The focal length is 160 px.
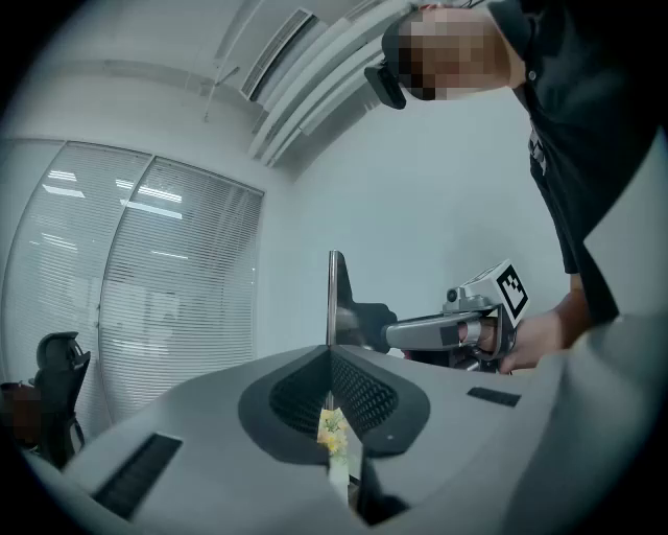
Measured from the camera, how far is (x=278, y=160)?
5.262ft

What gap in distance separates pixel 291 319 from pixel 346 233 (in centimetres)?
79.5

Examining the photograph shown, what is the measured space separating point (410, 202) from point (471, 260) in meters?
0.39

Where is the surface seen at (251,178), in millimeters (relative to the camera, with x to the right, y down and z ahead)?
(-807, -872, 1323)

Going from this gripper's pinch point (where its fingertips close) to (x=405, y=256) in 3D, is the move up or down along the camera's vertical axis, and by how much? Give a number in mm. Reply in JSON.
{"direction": "up", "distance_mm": 101}

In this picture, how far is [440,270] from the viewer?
0.56 metres

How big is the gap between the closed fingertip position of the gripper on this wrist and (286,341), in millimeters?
1292

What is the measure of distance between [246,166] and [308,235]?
101.6 cm

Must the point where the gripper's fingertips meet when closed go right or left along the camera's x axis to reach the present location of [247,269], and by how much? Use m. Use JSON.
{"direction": "left", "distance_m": 0.688}

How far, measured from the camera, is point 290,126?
110.6 centimetres

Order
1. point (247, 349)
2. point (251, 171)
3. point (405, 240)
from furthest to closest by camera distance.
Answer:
1. point (251, 171)
2. point (247, 349)
3. point (405, 240)

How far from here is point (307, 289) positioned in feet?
3.72

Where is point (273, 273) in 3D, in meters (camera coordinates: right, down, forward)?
(-0.506, 0.053, 1.293)

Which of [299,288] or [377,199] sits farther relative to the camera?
[299,288]

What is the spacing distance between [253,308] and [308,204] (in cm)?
98.3

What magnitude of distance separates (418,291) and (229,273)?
1222mm

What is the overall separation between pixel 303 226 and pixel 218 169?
0.96 m

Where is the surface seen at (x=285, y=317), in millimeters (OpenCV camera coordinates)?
(-402, 420, 1256)

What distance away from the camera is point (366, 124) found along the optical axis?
101.4cm

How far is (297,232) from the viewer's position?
1348 millimetres

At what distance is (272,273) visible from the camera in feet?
4.22

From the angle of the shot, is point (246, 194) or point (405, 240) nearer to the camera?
point (405, 240)

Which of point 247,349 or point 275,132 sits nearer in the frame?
point 247,349

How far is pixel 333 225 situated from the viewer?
105.3 centimetres

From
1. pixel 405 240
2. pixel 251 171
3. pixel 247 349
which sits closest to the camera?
pixel 405 240

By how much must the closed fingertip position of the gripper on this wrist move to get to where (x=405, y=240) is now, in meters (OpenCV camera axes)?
(0.329, -0.176, 0.584)

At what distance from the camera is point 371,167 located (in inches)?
36.08
